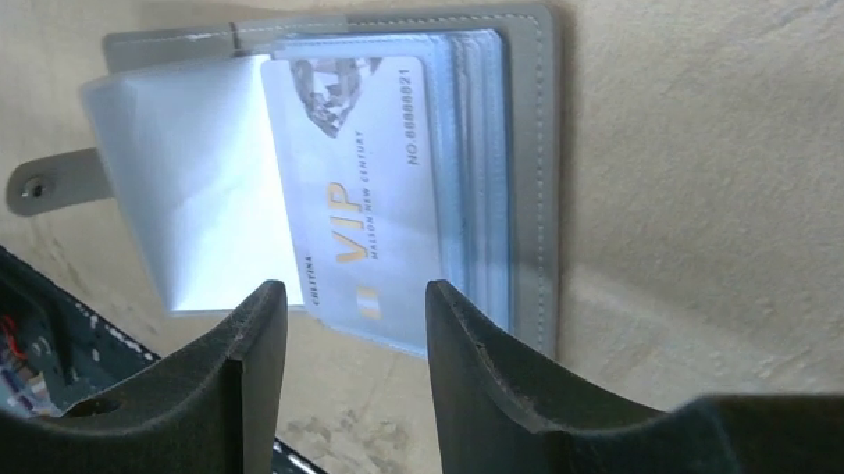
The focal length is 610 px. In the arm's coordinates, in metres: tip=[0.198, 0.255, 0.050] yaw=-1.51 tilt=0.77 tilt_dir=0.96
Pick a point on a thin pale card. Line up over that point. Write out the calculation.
Thin pale card: pixel (348, 102)
Going straight down, the gripper lands at: (412, 252)
Error right in the picture ≈ -0.020 m
Error up in the picture ≈ 0.040 m
Picture right, in the arm's axes = (cos(yaw), sin(yaw)) = (cos(-1.51), sin(-1.51)) = (0.061, -0.998)
Picture up, in the arm's axes = (-sin(yaw), cos(yaw)) = (0.998, 0.061)
Move = error right * picture right + error up * picture up = -0.020 * (0.061, -0.998) + 0.040 * (0.998, 0.061) = (0.039, 0.022) m
Target = tip + move = (0.198, 0.255) + (0.039, 0.022) = (0.237, 0.277) m
Distance to move = sqrt(0.039^2 + 0.022^2) = 0.045 m
Lined up before the move (within 0.02 m)? 0.045 >= 0.02, so no
